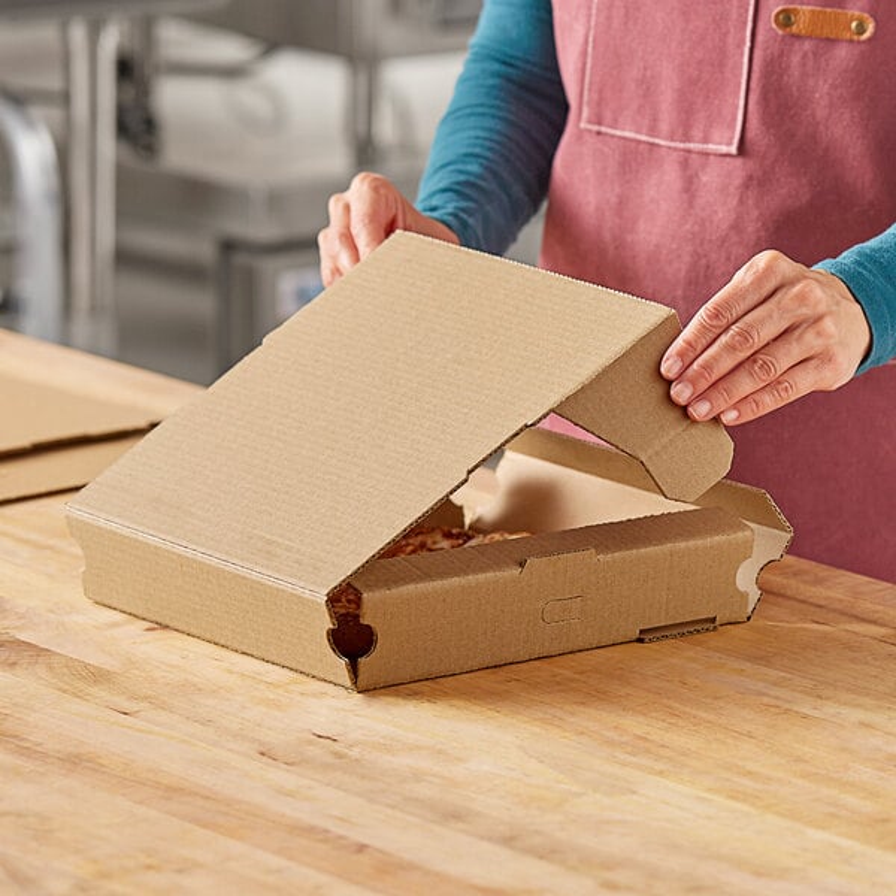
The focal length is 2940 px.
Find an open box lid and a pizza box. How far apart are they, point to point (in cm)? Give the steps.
Open box lid: pixel (397, 412), depth ≈ 154.3 cm
Pizza box: pixel (421, 454), depth ≈ 151.0 cm
Offset in the image plane ≈ 2.5 cm
Depth offset = 154.3 - 151.0 = 3.3 cm
Distance = sqrt(offset in the image plane^2 + depth offset^2) = sqrt(2.5^2 + 3.3^2) = 4.1 cm
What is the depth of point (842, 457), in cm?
189.2
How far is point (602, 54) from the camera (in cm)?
191.9
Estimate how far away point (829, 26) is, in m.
1.80
